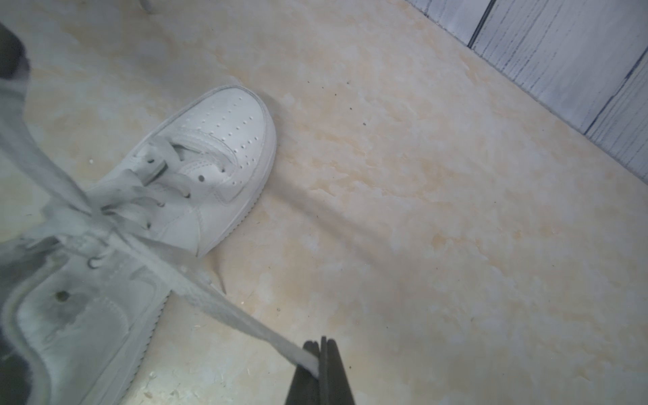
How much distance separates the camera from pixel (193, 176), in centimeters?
15.5 cm
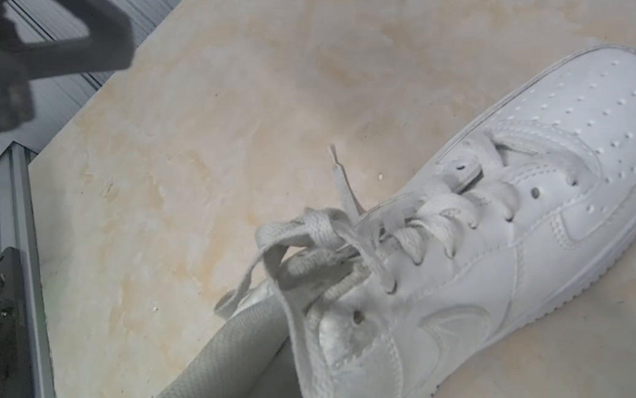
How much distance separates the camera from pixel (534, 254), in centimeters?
14.9 cm
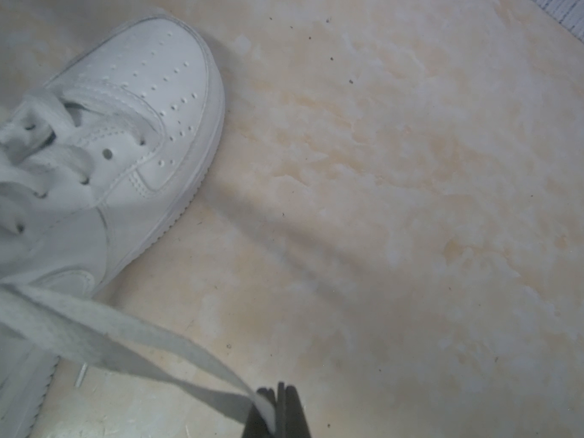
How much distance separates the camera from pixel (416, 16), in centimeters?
27.0 cm
